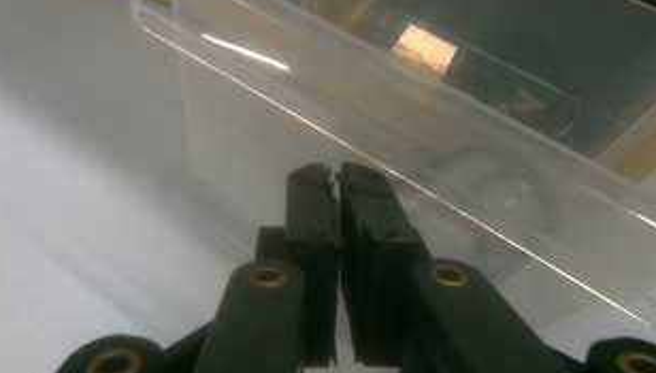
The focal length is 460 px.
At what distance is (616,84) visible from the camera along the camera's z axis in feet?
0.537

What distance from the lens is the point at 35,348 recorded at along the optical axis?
13.2cm

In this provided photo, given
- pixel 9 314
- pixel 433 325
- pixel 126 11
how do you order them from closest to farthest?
pixel 433 325 → pixel 9 314 → pixel 126 11

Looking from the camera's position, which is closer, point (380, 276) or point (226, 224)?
point (380, 276)

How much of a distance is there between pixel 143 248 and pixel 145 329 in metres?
0.029

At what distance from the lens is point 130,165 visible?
6.89 inches

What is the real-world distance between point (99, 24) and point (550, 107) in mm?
206

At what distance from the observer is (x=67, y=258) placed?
0.490 ft

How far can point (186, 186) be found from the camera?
6.88 inches

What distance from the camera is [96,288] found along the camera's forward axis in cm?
14.6

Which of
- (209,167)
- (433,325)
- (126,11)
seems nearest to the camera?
(433,325)

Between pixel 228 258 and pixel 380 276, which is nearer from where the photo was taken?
pixel 380 276

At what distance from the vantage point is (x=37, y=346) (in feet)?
0.435

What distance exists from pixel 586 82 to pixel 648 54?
0.020 metres

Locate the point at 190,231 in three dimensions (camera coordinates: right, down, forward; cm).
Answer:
(-5.0, 1.6, 16.5)

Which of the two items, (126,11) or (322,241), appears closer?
(322,241)

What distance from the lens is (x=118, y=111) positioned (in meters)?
0.188

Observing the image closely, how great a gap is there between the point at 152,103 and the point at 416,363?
0.541 feet

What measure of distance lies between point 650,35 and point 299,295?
0.148 metres

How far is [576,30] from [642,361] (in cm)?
13.0

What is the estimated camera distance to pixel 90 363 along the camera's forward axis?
5.3 cm

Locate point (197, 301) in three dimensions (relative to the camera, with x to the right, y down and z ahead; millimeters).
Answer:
(-44, 38, 152)

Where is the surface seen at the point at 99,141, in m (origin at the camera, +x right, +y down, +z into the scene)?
(-0.092, -0.018, 0.178)
